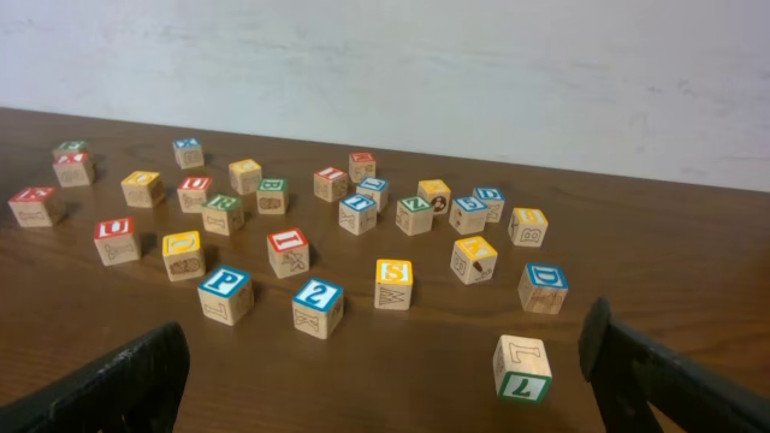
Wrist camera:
required lateral move for the cube at pixel (520, 361): right
the yellow block at pixel (181, 242) lateral side vs the fingertips: left
jaw tips to the yellow block at pixel (181, 242) forward along the gripper's axis (inches): 8.9
the cube at pixel (520, 361) z-depth (inches): 10.2
